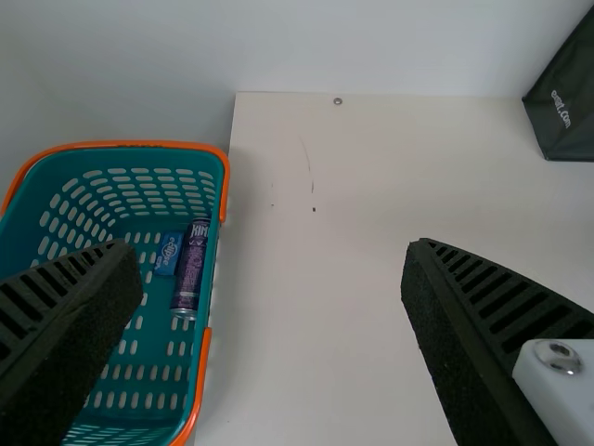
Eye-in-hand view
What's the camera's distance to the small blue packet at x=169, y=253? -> That's 602 mm.
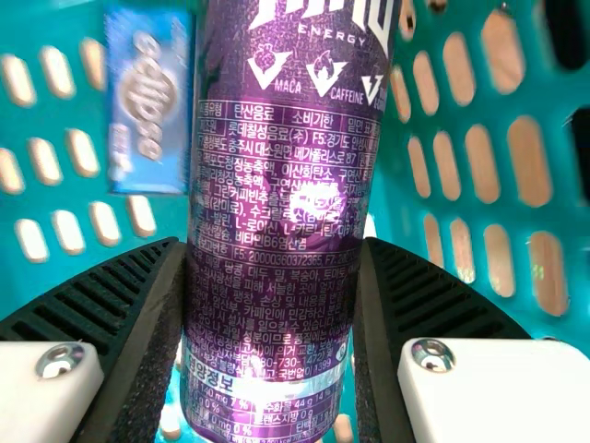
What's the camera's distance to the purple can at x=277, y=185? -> That's 90 mm.
